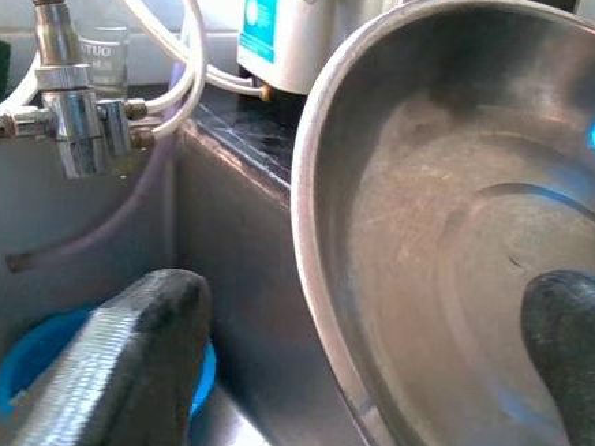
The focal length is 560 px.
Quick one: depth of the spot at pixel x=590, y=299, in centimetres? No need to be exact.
8 centimetres
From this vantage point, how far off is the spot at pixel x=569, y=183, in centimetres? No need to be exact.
19 centimetres
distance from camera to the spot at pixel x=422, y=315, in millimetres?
137 millimetres
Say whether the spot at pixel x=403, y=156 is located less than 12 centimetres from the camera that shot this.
No
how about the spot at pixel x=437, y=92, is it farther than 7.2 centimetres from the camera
Yes
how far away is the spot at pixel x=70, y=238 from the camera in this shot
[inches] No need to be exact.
18 inches
